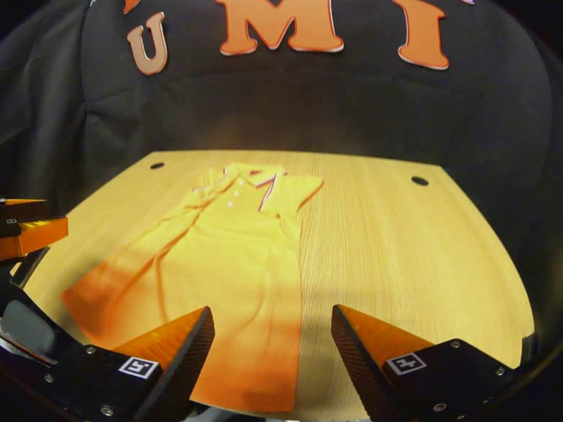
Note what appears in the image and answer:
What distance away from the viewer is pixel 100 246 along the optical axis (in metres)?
0.338

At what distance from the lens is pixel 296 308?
26.0 centimetres

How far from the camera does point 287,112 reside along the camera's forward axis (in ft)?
2.080

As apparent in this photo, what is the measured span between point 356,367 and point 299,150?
2.335ft

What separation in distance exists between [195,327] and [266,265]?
0.214 metres

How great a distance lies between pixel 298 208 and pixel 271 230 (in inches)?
3.62

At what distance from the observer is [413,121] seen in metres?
0.564

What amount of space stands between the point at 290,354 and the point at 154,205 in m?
0.446

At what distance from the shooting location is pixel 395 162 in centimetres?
67.3

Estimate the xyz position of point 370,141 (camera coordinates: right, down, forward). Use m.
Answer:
(0.281, -0.242, 0.652)

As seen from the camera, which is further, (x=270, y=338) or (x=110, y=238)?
(x=110, y=238)

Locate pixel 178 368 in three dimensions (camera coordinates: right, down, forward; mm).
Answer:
(-42, 76, 68)

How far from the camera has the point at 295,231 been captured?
1.269ft

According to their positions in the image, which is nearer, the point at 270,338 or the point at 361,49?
the point at 270,338

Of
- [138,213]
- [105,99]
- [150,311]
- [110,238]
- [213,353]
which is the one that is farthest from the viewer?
[105,99]

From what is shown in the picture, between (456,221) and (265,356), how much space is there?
462mm

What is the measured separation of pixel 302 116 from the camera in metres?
0.637

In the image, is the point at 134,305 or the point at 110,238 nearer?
the point at 134,305

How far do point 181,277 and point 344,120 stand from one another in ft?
2.035

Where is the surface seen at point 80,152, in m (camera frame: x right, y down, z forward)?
(-0.824, -0.281, 0.646)

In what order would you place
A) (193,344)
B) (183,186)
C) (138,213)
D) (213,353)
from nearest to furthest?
(193,344) < (213,353) < (138,213) < (183,186)

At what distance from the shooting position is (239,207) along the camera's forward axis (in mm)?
452

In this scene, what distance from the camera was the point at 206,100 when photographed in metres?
0.636
